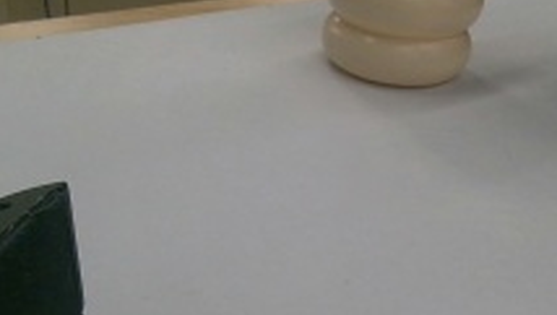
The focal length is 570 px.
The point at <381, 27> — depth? 35.1 cm
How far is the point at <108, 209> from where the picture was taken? 23.9 cm
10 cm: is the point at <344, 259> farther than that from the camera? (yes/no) yes
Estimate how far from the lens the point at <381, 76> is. 36.4 cm
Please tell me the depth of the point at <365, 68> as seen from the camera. 36.6 cm
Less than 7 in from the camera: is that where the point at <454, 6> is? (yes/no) no
